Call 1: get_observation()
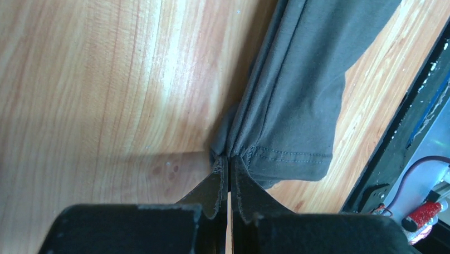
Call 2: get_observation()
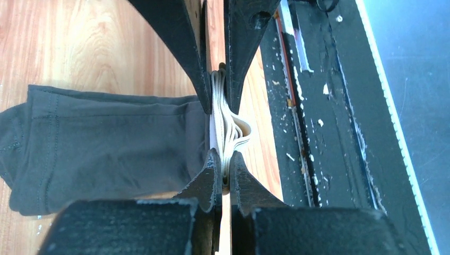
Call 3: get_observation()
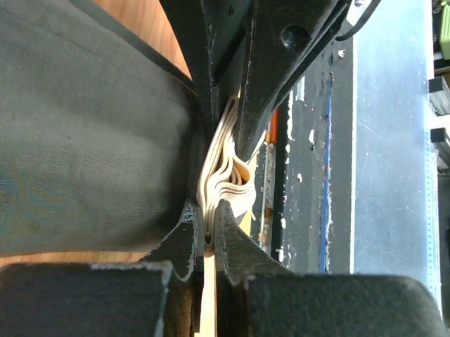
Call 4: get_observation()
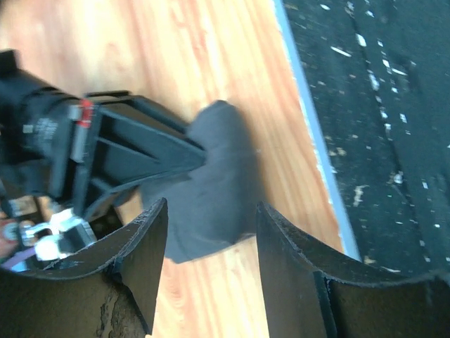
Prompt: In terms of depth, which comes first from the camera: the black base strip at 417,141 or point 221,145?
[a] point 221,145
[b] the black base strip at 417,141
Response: b

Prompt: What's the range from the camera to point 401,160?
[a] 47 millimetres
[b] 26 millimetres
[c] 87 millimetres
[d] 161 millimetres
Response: d

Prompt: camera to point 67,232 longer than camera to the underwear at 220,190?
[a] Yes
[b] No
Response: a

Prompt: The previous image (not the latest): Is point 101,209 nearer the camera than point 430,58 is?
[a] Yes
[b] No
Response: a

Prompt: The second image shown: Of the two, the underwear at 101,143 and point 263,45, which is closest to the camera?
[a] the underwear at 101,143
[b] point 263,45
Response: a

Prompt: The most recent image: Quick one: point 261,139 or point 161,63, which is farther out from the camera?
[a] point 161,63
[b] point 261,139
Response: a

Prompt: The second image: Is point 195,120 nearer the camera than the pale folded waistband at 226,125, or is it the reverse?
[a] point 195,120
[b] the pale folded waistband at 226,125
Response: b

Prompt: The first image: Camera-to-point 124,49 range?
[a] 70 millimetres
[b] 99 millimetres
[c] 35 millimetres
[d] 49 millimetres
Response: b

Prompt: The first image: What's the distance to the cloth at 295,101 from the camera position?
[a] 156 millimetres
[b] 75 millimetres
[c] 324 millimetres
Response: a

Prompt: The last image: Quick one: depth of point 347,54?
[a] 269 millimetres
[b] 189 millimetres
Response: b

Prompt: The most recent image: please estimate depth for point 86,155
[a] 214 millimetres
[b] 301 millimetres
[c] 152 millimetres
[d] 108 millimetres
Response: a

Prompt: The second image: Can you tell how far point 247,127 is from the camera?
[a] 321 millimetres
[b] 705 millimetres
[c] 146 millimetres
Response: c

